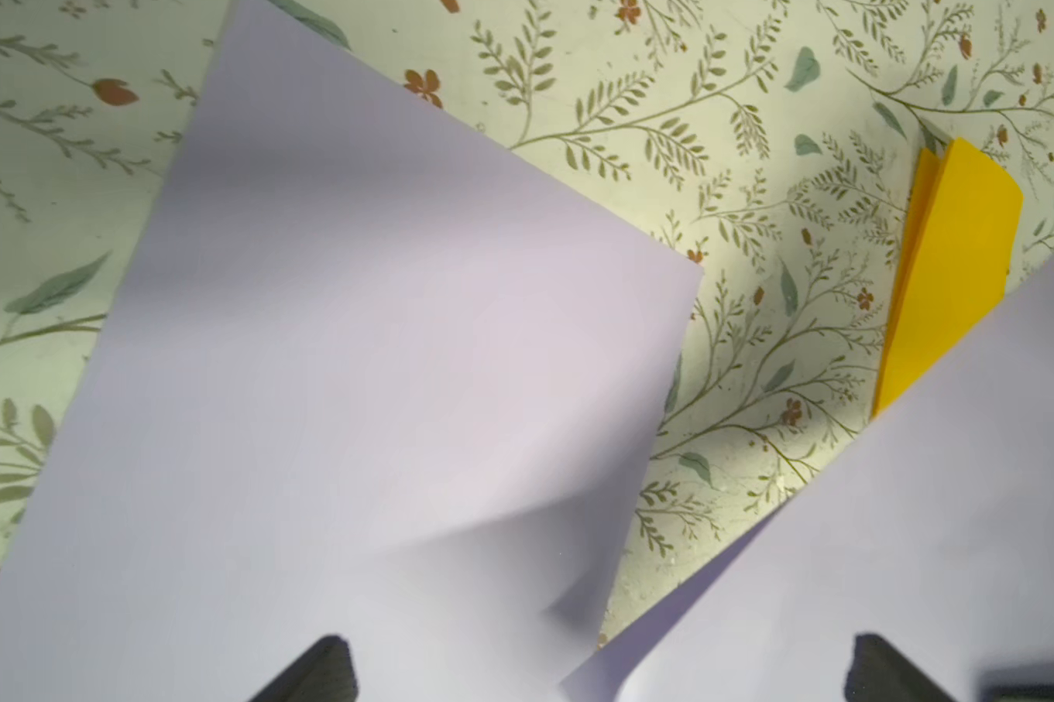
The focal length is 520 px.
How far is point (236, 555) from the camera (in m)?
0.178
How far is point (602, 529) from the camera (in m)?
0.246
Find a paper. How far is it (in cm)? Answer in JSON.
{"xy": [357, 432], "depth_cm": 19.4}
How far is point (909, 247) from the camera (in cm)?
35.0
